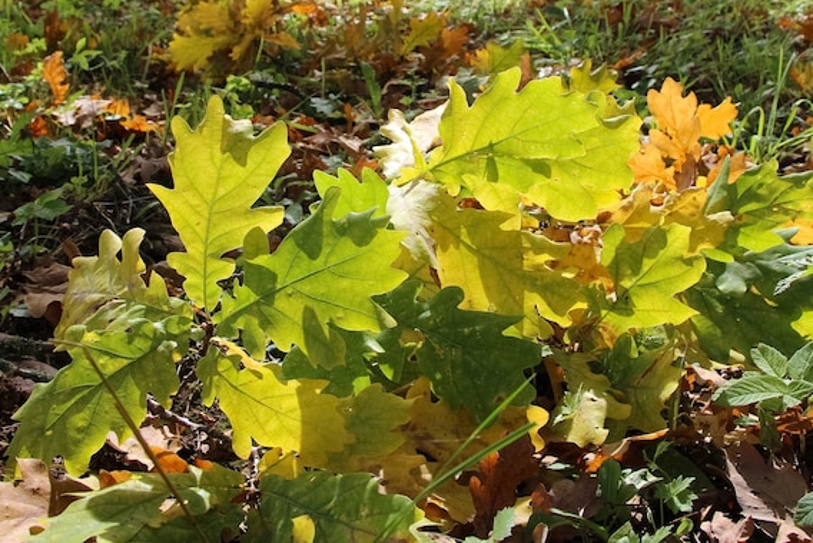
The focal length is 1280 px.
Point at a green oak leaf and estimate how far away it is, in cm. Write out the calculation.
Location: (536, 146)
Edge pixels: (407, 175), (636, 149)
Size in pixels = √((636 - 407)² + (175 - 149)²) = 230 px
Actual size ≈ 12.4 cm
Depth = focal length · actual size / size in pixels = 1280 · 12.4 / 230 = 69.0 cm
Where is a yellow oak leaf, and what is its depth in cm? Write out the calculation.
Location: (272, 406)
Edge pixels: (199, 364), (344, 447)
Size in pixels = √((344 - 199)² + (447 - 364)²) = 167 px
Actual size ≈ 8.2 cm
Depth = focal length · actual size / size in pixels = 1280 · 8.2 / 167 = 62.9 cm
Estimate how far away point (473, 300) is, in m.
0.695
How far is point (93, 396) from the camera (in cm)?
61.7
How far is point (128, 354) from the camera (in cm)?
62.1
